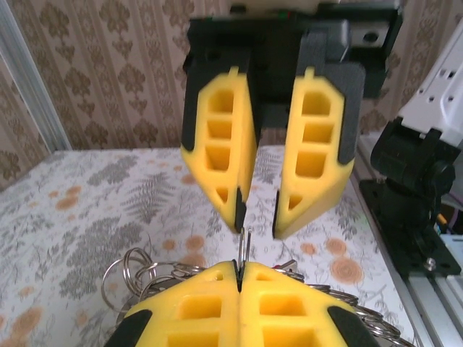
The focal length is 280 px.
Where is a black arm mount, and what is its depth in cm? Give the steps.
Pixel: (415, 162)
Edge pixels: (409, 128), (410, 272)
Span in the image = sqrt((410 - 409)**2 + (272 - 128)**2) = 144 px
True span ~ 17.5 cm
Depth = focal length * true span / span in the image = 280 * 17.5 / 144 = 34.0 cm
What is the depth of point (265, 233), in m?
0.424
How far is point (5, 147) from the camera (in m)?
0.638
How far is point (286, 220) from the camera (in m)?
0.104
